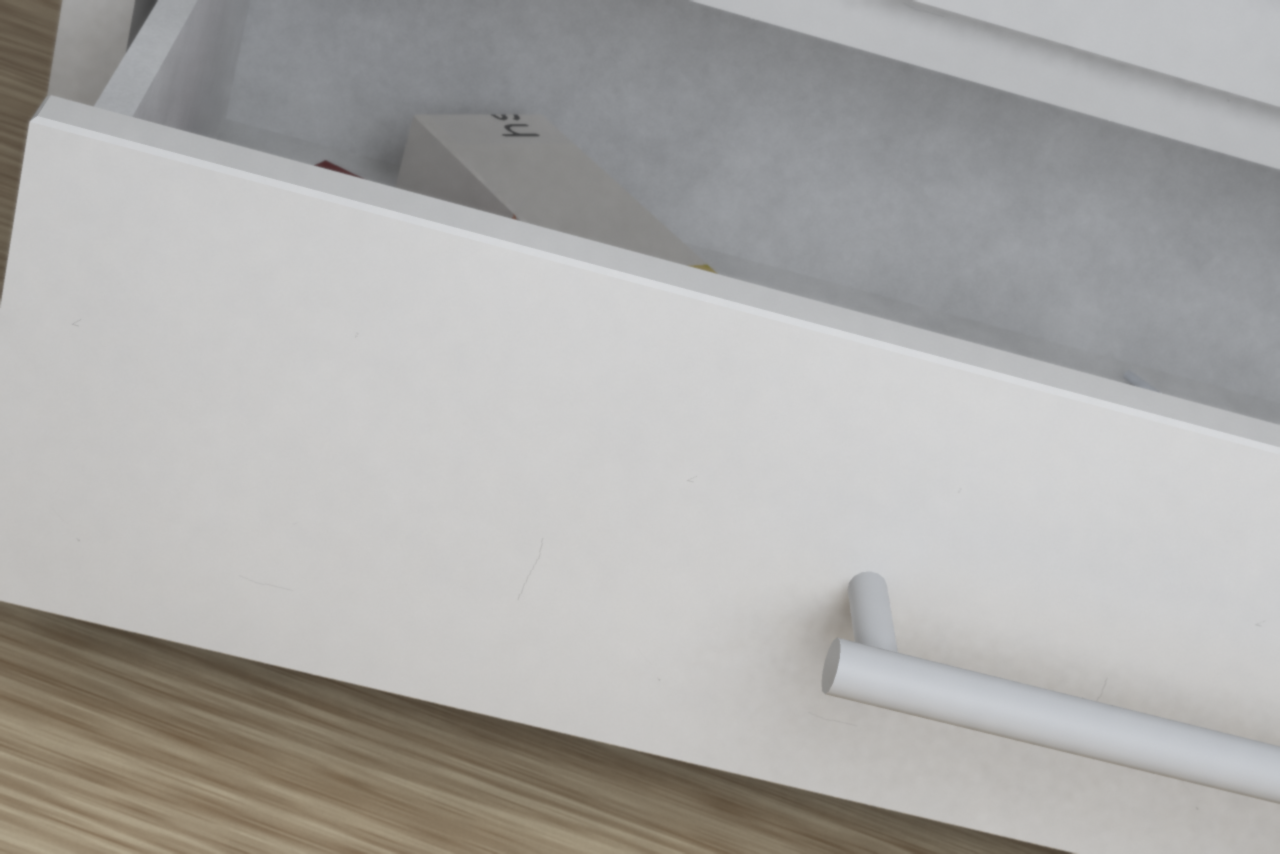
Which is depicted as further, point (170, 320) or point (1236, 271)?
point (1236, 271)

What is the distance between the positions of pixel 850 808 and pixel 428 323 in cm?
16.4

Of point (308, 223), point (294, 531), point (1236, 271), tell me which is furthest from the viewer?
point (1236, 271)

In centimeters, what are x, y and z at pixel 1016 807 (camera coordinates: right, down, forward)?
(8.1, 8.2, 45.8)

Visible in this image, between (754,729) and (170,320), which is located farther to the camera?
(754,729)

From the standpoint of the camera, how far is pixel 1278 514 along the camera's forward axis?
420mm

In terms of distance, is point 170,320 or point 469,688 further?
point 469,688

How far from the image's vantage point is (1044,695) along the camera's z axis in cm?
40.5

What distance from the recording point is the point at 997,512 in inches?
16.53

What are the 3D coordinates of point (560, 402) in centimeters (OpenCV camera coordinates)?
(-1.5, -0.5, 40.8)

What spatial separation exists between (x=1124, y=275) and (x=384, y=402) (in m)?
0.340

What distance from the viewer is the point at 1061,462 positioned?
0.414 meters

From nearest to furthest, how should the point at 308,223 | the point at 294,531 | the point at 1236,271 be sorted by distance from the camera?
the point at 308,223, the point at 294,531, the point at 1236,271

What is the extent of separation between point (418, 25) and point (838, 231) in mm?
146

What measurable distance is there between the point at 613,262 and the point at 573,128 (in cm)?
26.3

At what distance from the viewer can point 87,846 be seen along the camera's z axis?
1.343 ft

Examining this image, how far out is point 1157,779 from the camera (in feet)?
1.490

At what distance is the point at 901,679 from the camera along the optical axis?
39.9cm

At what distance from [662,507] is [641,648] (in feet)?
0.114

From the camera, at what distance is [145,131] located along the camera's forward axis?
0.387 metres

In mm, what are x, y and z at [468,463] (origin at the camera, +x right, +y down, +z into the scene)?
(-34, 7, 415)

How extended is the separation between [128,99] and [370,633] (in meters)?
0.123

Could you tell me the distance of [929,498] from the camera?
418 millimetres
